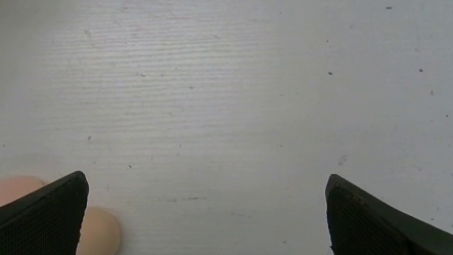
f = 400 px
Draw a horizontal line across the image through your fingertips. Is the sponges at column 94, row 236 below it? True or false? True
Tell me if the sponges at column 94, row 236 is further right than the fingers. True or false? False
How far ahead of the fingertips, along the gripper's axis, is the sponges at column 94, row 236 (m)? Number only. 0.026
